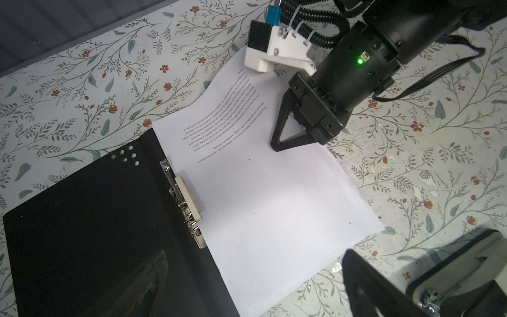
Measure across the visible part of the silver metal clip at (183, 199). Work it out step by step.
Real span ≈ 12.9 cm
Opposite edges: (163, 160), (205, 242)
Apparent span = √((205 - 163)² + (242 - 160)²) = 92 px
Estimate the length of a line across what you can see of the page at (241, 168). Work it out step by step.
Real span ≈ 31.3 cm
Opposite edges: (195, 102), (314, 274)
Apparent span = √((314 - 195)² + (274 - 102)²) = 209 px
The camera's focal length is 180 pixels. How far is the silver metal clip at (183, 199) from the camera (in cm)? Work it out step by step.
Distance from the camera = focal length × real span / apparent span = 180 × 12.9 / 92 = 25.2 cm
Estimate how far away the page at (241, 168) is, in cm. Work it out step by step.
Distance from the camera = focal length × real span / apparent span = 180 × 31.3 / 209 = 27.0 cm
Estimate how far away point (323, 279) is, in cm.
24.3
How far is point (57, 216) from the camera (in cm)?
28.0
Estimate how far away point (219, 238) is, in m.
0.255
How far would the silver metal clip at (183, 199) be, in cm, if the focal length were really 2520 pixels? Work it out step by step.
Distance from the camera = focal length × real span / apparent span = 2520 × 12.9 / 92 = 353.3 cm
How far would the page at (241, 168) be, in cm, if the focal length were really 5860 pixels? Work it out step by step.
Distance from the camera = focal length × real span / apparent span = 5860 × 31.3 / 209 = 877.6 cm
